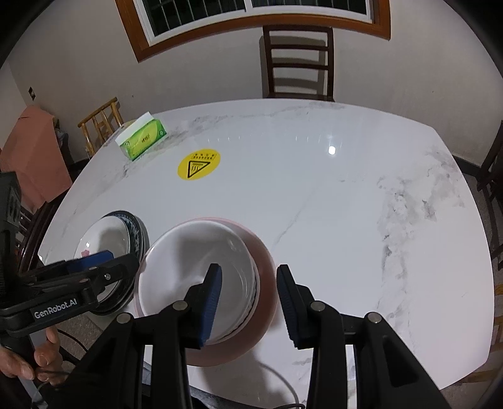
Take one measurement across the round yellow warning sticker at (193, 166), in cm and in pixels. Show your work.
Actual size ≈ 9.7 cm
Endpoints: (178, 174), (219, 154)
Size in pixels = √((219 − 178)² + (174 − 154)²) = 46 px
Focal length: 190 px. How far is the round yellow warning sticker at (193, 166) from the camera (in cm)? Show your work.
Distance from the camera = focal length × actual size ÷ size in pixels = 190 × 9.7 ÷ 46 = 40.1 cm
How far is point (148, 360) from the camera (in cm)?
19.1
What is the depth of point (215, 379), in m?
0.174
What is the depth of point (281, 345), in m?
0.190
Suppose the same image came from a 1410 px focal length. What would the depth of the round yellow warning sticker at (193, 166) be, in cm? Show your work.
Distance from the camera = focal length × actual size ÷ size in pixels = 1410 × 9.7 ÷ 46 = 297.3 cm
